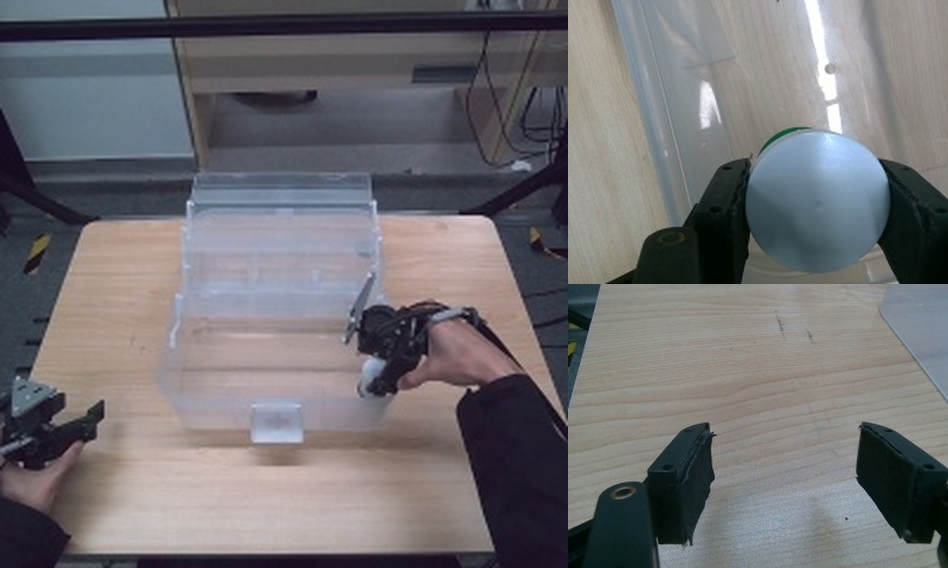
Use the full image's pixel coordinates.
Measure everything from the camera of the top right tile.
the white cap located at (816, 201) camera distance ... 85 mm
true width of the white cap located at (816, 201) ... 39 mm
